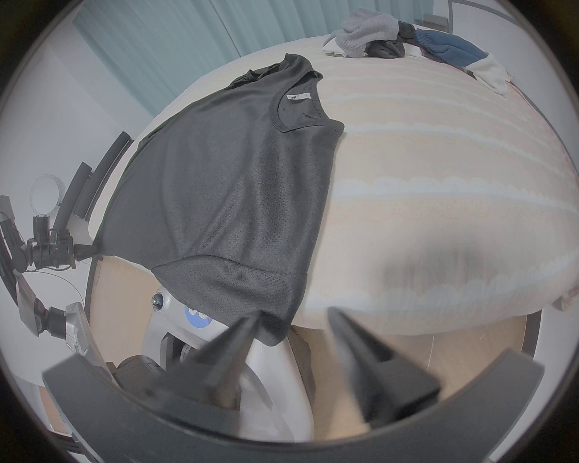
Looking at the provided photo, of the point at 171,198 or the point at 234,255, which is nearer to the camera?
the point at 234,255

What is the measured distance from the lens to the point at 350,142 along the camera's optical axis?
0.403 feet

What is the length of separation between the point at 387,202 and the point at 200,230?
6.25 inches

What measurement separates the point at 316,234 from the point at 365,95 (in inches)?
7.83

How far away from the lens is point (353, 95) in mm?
153

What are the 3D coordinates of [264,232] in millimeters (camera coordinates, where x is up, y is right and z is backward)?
(0, -18, -112)

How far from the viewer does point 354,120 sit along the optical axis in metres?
0.133

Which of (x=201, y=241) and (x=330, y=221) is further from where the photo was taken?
(x=201, y=241)

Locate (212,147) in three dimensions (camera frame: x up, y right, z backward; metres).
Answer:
(0.114, -0.104, -0.184)

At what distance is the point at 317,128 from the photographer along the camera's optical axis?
0.128 metres

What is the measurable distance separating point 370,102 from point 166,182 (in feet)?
0.966

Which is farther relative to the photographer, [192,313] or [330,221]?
[192,313]

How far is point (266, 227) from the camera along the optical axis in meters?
0.113

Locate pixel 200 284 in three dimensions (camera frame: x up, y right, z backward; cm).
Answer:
(-5.6, -9.4, -14.8)

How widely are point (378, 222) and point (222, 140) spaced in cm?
20.9

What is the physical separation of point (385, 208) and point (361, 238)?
0.027 m

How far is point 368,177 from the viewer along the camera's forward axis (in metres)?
0.105

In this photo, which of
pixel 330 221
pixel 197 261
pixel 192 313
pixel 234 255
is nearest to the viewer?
pixel 330 221

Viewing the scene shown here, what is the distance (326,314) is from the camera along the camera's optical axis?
0.095m

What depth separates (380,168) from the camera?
105 mm

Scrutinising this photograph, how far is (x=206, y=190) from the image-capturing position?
0.515ft

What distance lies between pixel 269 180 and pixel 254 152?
48mm

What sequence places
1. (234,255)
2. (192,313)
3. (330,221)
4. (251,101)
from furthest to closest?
(192,313) > (251,101) > (234,255) > (330,221)
